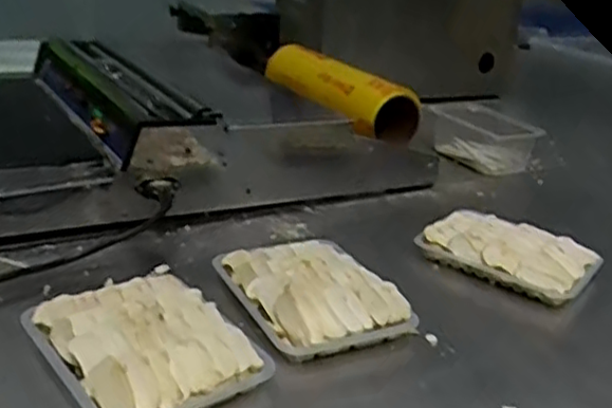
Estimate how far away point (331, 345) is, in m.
0.65
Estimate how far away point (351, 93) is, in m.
1.08
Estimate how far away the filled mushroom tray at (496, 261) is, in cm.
79.3
